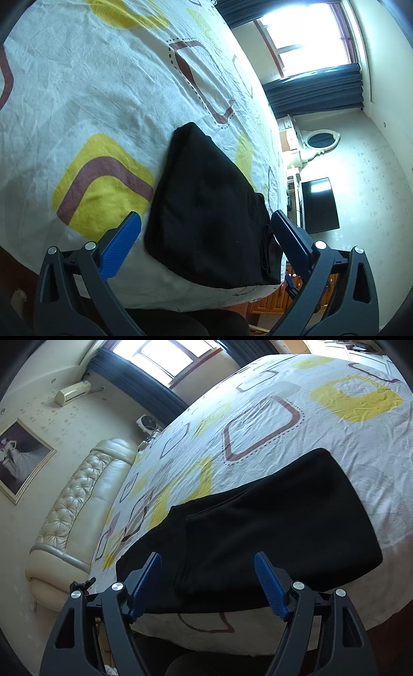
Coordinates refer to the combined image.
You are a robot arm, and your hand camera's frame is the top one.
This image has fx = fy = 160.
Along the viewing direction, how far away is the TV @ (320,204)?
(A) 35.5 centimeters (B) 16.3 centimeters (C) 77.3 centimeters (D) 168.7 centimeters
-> (D) 168.7 centimeters
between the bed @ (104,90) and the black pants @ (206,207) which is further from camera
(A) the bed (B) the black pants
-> (B) the black pants
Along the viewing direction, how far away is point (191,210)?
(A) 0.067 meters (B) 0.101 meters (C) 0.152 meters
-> (C) 0.152 meters
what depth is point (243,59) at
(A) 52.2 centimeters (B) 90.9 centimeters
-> (B) 90.9 centimeters
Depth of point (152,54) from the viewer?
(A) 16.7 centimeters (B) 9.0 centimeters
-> (A) 16.7 centimeters
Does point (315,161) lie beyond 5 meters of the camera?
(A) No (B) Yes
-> (A) No
